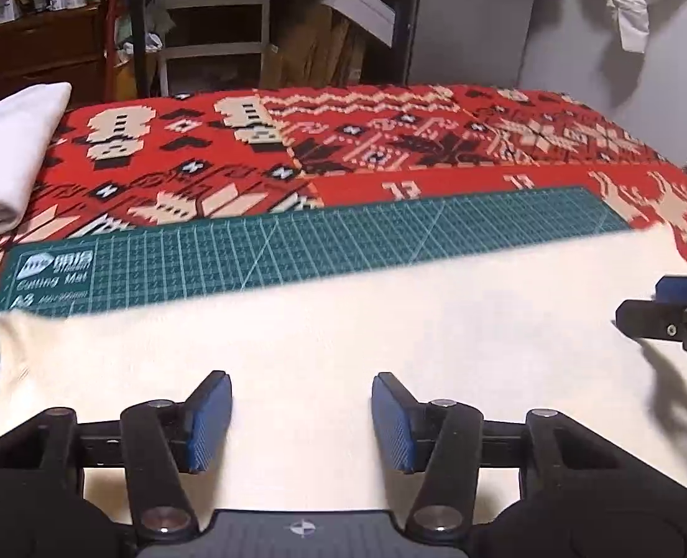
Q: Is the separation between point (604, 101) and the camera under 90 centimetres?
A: no
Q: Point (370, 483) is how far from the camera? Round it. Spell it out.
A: fifteen centimetres
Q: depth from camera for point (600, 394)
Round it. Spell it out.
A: eighteen centimetres
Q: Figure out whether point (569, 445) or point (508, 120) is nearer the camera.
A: point (569, 445)
